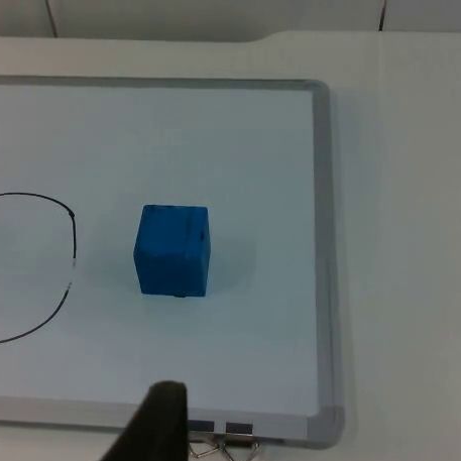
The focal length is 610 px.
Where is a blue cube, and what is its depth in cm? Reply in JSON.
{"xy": [171, 242], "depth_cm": 43.7}
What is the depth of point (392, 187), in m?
0.544
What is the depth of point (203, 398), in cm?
41.4
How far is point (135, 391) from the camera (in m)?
0.420
